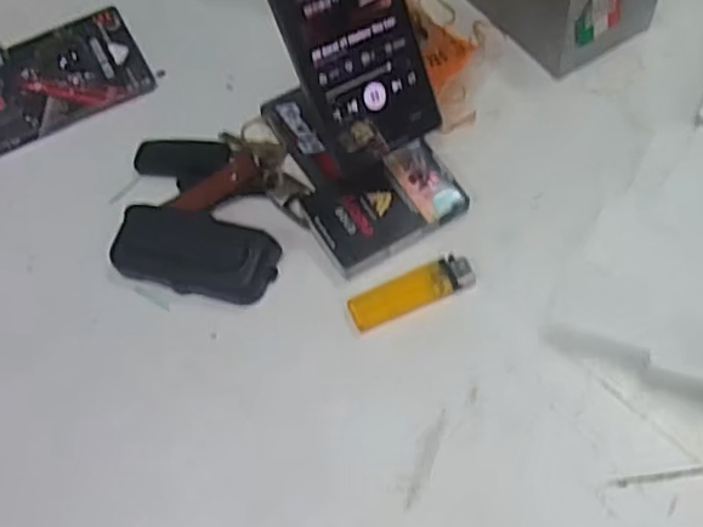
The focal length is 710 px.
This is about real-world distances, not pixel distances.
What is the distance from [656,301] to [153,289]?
0.321 meters

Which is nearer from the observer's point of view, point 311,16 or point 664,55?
point 311,16

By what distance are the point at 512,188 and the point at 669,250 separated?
10.9 cm

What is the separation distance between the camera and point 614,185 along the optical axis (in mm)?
467

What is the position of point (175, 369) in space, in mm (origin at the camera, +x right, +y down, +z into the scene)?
(-107, 65, 445)

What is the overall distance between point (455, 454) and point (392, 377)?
0.195 ft

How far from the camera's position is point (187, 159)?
527mm

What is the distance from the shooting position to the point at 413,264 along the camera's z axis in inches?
18.02

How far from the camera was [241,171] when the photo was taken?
0.504 m

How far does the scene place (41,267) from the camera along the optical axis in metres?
0.492

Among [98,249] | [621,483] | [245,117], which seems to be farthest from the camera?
[245,117]

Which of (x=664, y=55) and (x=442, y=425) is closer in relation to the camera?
(x=442, y=425)

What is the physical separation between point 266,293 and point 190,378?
71 millimetres

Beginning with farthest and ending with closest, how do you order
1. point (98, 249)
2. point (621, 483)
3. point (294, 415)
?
1. point (98, 249)
2. point (294, 415)
3. point (621, 483)

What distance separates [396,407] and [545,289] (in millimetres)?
118

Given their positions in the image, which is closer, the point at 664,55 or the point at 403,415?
the point at 403,415

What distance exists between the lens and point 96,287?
1.586 ft

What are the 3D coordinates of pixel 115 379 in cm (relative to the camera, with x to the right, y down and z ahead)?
(-14.2, 7.0, 44.3)

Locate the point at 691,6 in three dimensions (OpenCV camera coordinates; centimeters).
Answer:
(27.5, -20.8, 55.7)

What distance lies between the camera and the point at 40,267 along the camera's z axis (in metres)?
0.493

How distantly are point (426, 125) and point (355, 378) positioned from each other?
0.162 metres

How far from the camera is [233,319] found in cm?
46.1

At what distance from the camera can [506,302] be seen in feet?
1.427
